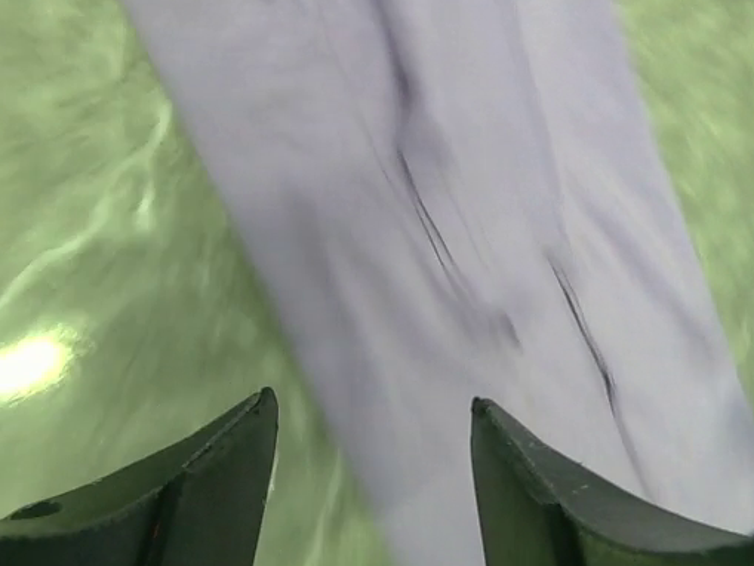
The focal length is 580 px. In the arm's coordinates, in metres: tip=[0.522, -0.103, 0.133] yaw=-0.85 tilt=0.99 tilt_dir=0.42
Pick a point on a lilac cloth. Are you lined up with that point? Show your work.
Lilac cloth: pixel (428, 151)
Where the gripper would land if it went straight down: (268, 389)
Offset right in the picture ≈ 0.078 m
Offset up in the picture ≈ 0.121 m
Picture right, in the arm's axes = (cos(yaw), sin(yaw)) = (cos(-0.85), sin(-0.85)) = (0.660, -0.751)
Picture up, in the arm's axes = (-sin(yaw), cos(yaw)) = (0.751, 0.660)
Move = offset right × picture right + offset up × picture up = 0.078 × (0.660, -0.751) + 0.121 × (0.751, 0.660) = (0.142, 0.021) m
Target = tip + move = (0.522, -0.103) + (0.142, 0.021) = (0.664, -0.082) m
Distance to move = √(0.142² + 0.021²) = 0.144 m
Lined up (within 0.02 m)? 0.144 ≥ 0.02, so no
